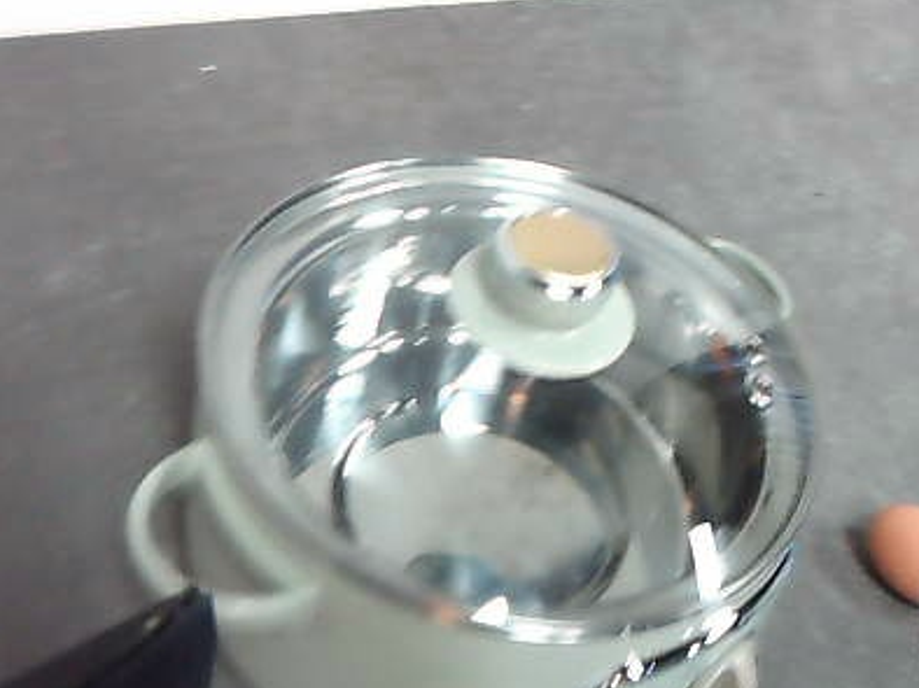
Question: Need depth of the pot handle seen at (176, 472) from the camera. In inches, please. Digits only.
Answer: 14.0

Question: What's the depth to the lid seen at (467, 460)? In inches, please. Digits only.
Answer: 20.1

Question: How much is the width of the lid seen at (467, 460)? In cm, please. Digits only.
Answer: 23.5

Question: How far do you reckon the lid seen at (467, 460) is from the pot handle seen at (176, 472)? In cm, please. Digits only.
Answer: 17.5

